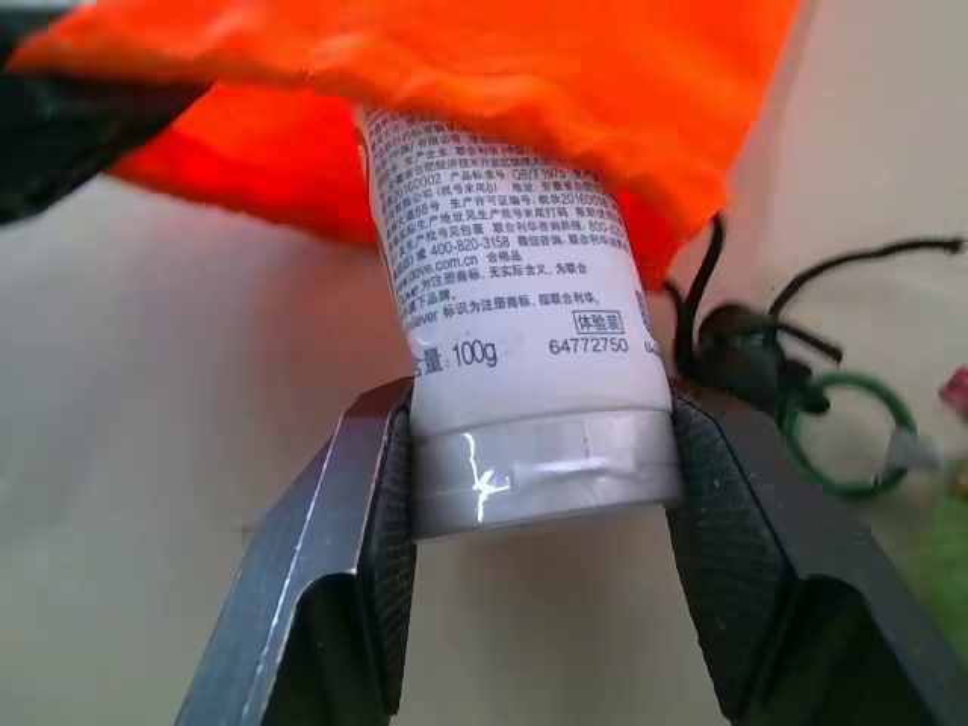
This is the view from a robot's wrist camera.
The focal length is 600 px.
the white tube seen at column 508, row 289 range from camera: 3.1 inches
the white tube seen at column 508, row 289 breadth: 1.4 inches
